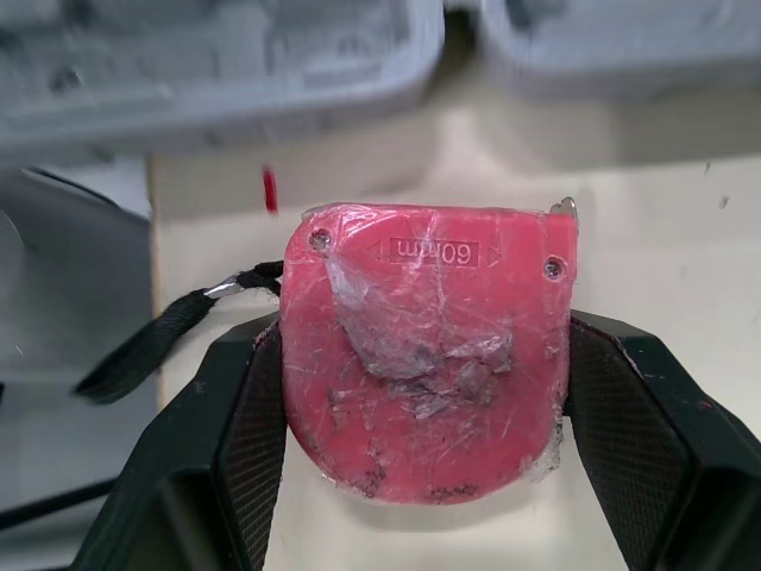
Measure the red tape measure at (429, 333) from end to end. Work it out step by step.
Actual size: about 5.6 cm
Endpoints: (426, 206), (434, 503)
Apparent size = sqrt((434 - 426)^2 + (503 - 206)^2) = 297 px
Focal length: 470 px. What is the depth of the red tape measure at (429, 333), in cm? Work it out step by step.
Depth = focal length * actual size / apparent size = 470 * 5.6 / 297 = 8.9 cm
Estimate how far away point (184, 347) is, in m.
0.103
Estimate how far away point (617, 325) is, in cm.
8.6
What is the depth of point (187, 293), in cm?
10.5
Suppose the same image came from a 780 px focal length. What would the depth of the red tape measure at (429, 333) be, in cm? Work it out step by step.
Depth = focal length * actual size / apparent size = 780 * 5.6 / 297 = 14.7 cm
